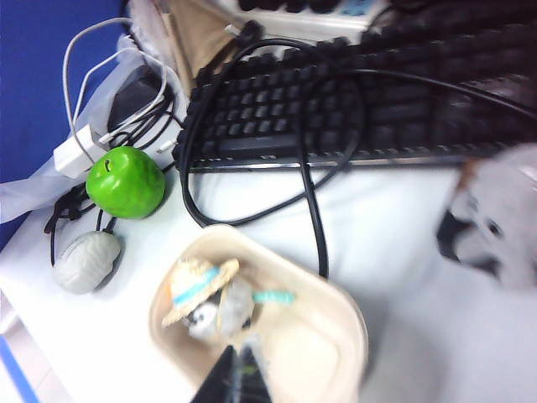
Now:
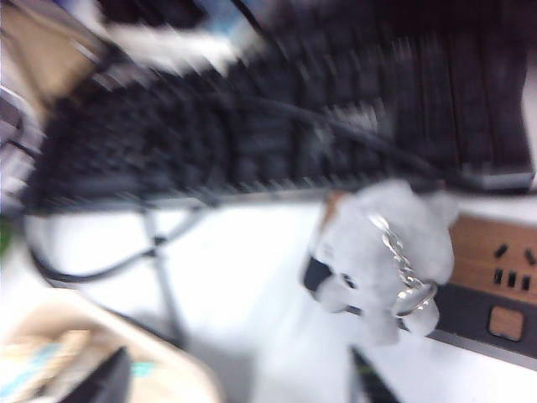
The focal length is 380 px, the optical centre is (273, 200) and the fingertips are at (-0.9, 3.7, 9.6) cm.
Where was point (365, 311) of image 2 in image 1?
[507, 260]
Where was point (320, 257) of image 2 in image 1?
[460, 211]
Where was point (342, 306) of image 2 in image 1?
[481, 255]
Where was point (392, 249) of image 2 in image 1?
out of view
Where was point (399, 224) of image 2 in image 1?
out of view
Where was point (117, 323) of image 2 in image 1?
[271, 253]
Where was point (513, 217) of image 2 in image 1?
out of view
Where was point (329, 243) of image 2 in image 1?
[474, 195]
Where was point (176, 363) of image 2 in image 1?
[322, 287]
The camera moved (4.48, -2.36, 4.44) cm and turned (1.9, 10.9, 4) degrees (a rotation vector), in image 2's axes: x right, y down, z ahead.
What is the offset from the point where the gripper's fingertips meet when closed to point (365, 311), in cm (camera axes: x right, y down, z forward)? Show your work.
In image 1: (507, 260)
Lens distortion: small
Corrected for the turn = (507, 260) rotated by (-1.9, -10.9, -4) degrees = (421, 254)
Parallax in y = 254 - 311 = -57 px
Pixels from centre = 254 - 200 = 54 px
Depth = (focal length * move down - pixels from centre * move ahead) / parallax = (380 * (-2.36) - 54 * 4.44) / (-57) = (-896.8 - 239.76) / (-57) = -1136.56 / (-57) = 19.9 cm
Right of the camera = (x - centre x) * depth / focal length = (365 - 273) * 19.9 / 380 = 4.8 cm
Down from the camera = (y - centre y) * depth / focal length = (311 - 200) * 19.9 / 380 = 5.8 cm
From the fingertips = (right, down, depth) - fingertips = (4.8, 5.8, 19.9) - (-0.9, 3.7, 9.6) = (5.7, 2.1, 10.3) cm
Is that point where the fingertips would close? no
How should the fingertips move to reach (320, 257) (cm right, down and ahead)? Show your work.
In image 1: (460, 211)
Lens distortion: small
Corrected for the turn = (460, 211) rotated by (-1.9, -10.9, -4) degrees = (378, 213)
Parallax in x = 378 - 320 = 58 px
Pixels from centre = 378 - 273 = 105 px
Depth = (focal length * move right - pixels from centre * move ahead) / parallax = (380 * 4.48 - 105 * 4.44) / 58 = (1702.4 - 466.2) / 58 = 1236.2 / 58 = 21.3 cm
Right of the camera = (x - centre x) * depth / focal length = (320 - 273) * 21.3 / 380 = 2.6 cm
Down from the camera = (y - centre y) * depth / focal length = (257 - 200) * 21.3 / 380 = 3.2 cm
From the fingertips = (right, down, depth) - fingertips = (2.6, 3.2, 21.3) - (-0.9, 3.7, 9.6) = (3.5, -0.5, 11.7) cm
Is that point where the fingertips would close? no
